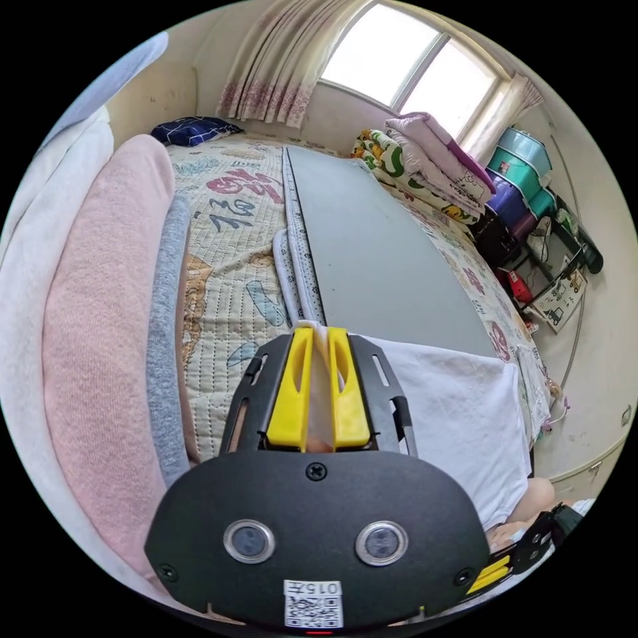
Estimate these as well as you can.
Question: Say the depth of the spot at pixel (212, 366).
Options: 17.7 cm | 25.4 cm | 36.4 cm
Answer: 17.7 cm

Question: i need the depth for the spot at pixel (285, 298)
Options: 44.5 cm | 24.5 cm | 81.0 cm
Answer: 24.5 cm

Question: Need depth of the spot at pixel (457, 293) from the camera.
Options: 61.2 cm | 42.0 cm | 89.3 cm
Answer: 42.0 cm

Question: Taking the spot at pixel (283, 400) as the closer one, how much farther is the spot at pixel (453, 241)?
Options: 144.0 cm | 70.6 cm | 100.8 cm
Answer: 70.6 cm

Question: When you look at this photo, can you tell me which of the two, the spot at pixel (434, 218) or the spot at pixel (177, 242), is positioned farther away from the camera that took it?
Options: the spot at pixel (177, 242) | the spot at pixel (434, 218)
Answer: the spot at pixel (434, 218)

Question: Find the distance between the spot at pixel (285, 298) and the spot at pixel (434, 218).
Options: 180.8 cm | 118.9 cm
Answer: 118.9 cm

